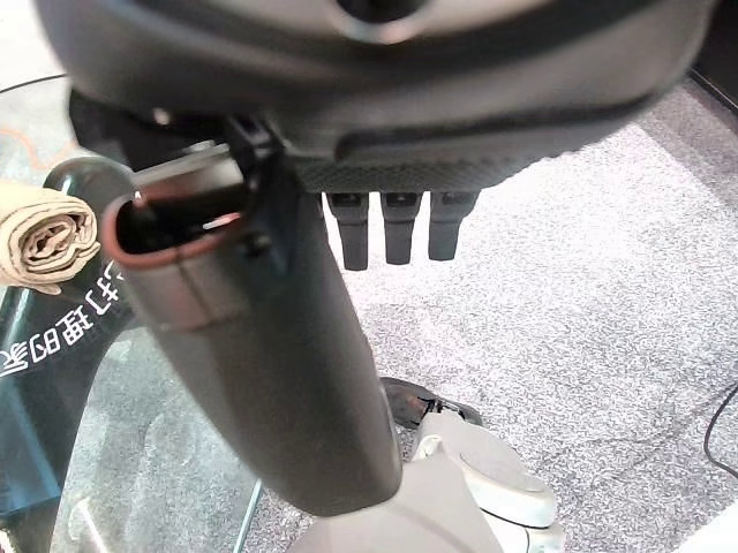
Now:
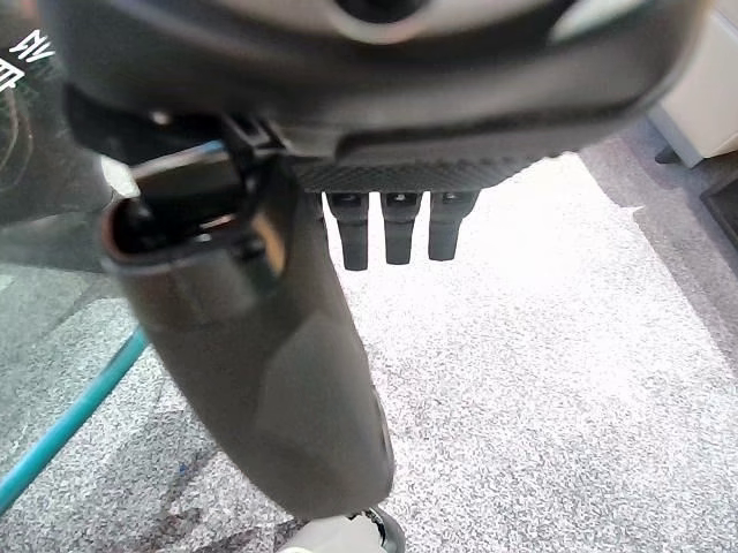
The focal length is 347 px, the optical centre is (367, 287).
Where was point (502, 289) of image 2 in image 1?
[501, 204]
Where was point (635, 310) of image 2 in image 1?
[621, 180]
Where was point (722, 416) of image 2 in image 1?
[713, 245]
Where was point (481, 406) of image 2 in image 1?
[509, 304]
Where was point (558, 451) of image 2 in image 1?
[579, 317]
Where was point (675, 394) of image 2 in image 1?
[668, 241]
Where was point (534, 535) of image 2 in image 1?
[574, 381]
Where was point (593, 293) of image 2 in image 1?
[581, 178]
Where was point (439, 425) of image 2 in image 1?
[481, 329]
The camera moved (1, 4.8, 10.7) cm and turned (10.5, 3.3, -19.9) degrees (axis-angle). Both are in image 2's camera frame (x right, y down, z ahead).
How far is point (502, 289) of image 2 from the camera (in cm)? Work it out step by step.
Same point in image 1: (501, 204)
Lens distortion: small
Without the rotation = (501, 204) rotated by (-10.5, -3.3, 19.9) degrees = (486, 314)
Parallax in y = 314 - 289 = 25 px
Pixels from centre = 314 - 287 = 27 px
Depth = (focal length × move down - pixels from centre × move ahead) / parallax = (347 × 4.8 - 27 × 10.7) / 25 = (1665.6 - 288.9) / 25 = 1376.7 / 25 = 55.1 cm
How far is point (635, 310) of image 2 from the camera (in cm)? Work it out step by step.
Same point in image 1: (621, 180)
Lens distortion: small
Without the rotation = (621, 180) rotated by (-10.5, -3.3, 19.9) degrees = (597, 331)
Parallax in x = 597 - 635 = -38 px
Pixels from centre = 597 - 367 = 230 px
Depth = (focal length × move right - pixels from centre × move ahead) / parallax = (347 × 1 - 230 × 10.7) / (-38) = (347 - 2461) / (-38) = -2114 / (-38) = 55.6 cm
